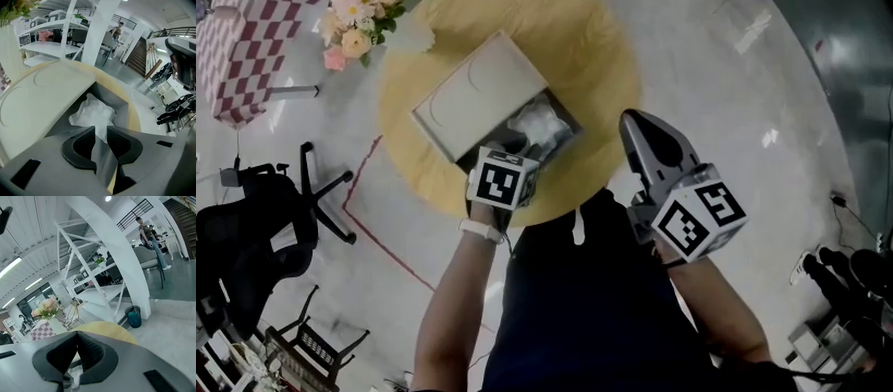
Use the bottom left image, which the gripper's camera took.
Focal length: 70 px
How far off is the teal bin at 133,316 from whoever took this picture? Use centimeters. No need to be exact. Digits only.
103
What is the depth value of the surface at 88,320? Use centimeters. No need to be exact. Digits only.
199
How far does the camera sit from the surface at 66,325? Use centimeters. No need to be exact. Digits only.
111
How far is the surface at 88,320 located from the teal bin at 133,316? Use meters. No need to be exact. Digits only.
1.33
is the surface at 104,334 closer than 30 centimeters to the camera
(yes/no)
no
